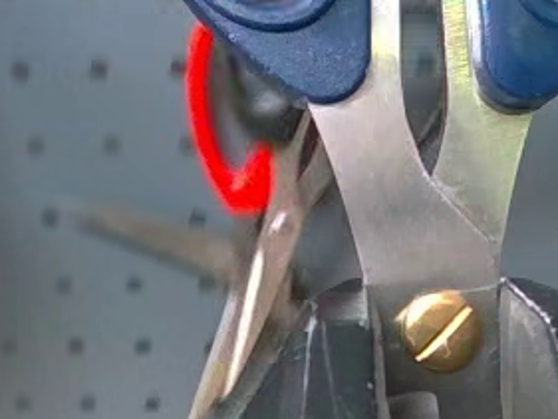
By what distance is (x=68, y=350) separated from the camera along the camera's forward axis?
0.981ft

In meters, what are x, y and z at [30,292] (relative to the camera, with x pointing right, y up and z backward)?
(-0.088, -0.030, -0.291)

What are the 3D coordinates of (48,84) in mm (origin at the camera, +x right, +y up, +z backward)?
(-73, 40, -262)

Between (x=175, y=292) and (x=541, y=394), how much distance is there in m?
0.212

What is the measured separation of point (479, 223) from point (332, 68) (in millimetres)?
26

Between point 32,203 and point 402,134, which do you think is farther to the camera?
point 32,203

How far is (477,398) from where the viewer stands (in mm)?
97

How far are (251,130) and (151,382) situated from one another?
0.116m

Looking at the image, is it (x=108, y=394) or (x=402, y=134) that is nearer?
(x=402, y=134)

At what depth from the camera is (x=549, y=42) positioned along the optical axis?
8.9 centimetres

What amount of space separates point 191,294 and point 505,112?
7.93 inches

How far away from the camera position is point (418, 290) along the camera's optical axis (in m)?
0.095

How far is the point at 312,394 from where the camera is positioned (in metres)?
0.073

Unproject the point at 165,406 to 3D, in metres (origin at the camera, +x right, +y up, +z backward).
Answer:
(-0.043, -0.075, -0.304)

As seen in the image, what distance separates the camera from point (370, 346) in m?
0.080

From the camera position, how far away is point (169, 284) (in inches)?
11.05

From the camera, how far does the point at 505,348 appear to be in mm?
94

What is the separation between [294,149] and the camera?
0.759 ft
